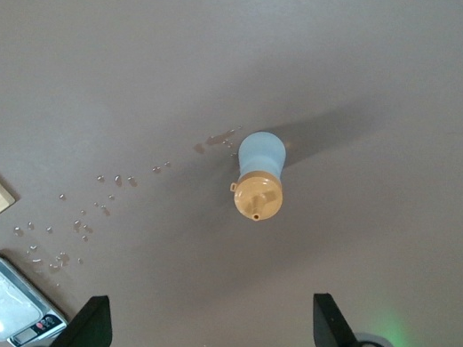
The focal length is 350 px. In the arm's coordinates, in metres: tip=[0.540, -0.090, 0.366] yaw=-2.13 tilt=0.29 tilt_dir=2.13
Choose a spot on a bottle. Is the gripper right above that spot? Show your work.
Bottle: pixel (259, 177)
Going straight down, the gripper lands at: (258, 121)
Error right in the picture: about 0.010 m
Error up in the picture: about -0.024 m
Picture right, in the arm's axes = (cos(yaw), sin(yaw)) = (cos(-2.13), sin(-2.13)) = (-0.531, -0.848)
Picture up, in the arm's axes = (-sin(yaw), cos(yaw)) = (0.848, -0.531)
Move = error right * picture right + error up * picture up = 0.010 * (-0.531, -0.848) + (-0.024) * (0.848, -0.531) = (-0.026, 0.004) m
Target = tip + move = (0.540, -0.090) + (-0.026, 0.004) = (0.514, -0.086) m
Distance to move = sqrt((-0.026)^2 + 0.004^2) = 0.026 m
Lined up (within 0.02 m)? 0.026 >= 0.02, so no
